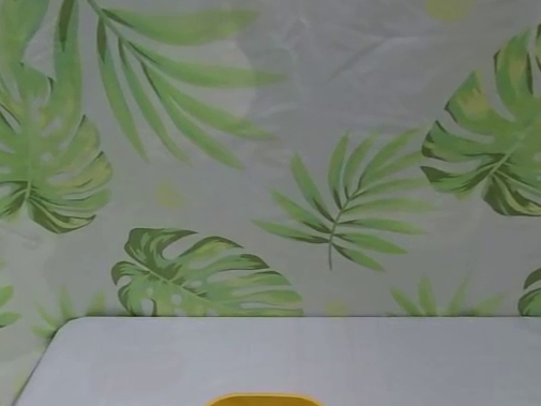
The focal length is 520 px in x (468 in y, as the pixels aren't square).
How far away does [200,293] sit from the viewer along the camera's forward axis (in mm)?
801

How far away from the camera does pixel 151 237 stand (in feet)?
2.49

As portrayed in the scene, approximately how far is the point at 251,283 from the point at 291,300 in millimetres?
73

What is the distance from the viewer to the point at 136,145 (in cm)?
67.5

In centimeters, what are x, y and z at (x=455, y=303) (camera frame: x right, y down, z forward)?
(27.9, 17.0, 78.7)

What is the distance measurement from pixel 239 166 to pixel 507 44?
328mm

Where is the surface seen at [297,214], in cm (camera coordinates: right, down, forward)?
(3.5, 1.8, 69.8)

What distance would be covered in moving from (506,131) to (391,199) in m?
0.16

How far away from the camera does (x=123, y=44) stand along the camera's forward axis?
614 millimetres

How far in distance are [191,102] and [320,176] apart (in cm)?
18.6

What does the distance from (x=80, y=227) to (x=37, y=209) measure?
0.07 meters

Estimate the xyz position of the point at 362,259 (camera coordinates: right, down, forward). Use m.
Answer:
(0.131, 0.090, 0.746)

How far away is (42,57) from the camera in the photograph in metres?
0.59

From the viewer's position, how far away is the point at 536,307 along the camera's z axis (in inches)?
30.75

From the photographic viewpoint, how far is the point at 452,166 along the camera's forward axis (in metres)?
0.66

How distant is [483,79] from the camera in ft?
1.97

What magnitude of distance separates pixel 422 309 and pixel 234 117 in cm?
44.3

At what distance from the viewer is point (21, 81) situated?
1.985ft
